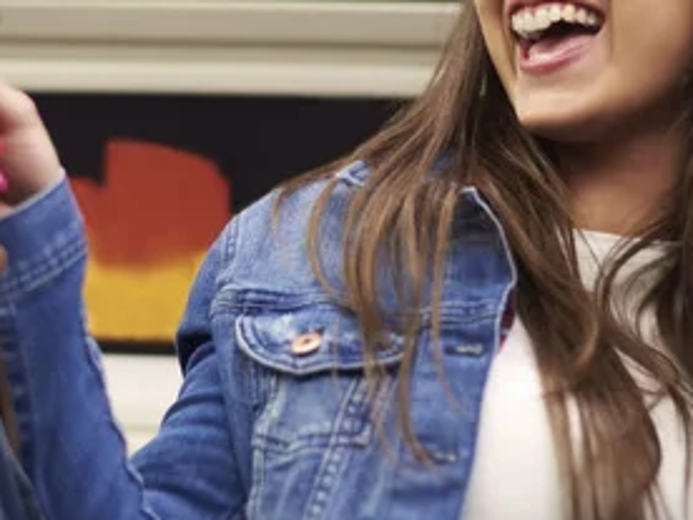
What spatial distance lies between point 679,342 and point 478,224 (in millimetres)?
186

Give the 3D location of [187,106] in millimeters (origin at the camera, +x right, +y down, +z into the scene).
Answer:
(-207, -199, 2107)

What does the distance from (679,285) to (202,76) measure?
931 mm

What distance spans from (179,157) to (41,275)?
3.63 ft

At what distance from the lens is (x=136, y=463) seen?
4.13 feet

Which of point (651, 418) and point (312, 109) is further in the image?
point (312, 109)

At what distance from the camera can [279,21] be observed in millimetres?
2004

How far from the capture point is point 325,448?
1199mm

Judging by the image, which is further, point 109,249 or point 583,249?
point 109,249

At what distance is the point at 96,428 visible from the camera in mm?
1103

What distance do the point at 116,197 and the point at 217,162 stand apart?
0.14 meters

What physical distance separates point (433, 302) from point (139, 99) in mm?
980

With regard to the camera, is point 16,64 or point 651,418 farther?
point 16,64

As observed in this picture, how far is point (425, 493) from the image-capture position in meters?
1.16

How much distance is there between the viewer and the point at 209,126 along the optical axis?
2.11 meters

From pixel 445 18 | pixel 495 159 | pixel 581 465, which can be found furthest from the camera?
pixel 445 18

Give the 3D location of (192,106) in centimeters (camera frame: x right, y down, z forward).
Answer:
(-20, -20, 210)

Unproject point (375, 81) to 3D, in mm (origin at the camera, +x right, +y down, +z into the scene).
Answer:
(36, -224, 2034)

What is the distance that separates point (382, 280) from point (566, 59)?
234mm

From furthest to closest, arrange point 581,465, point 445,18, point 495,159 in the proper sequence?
point 445,18
point 495,159
point 581,465

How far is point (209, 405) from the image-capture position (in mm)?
1288

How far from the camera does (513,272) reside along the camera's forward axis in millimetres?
1254

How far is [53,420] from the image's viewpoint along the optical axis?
1.07m
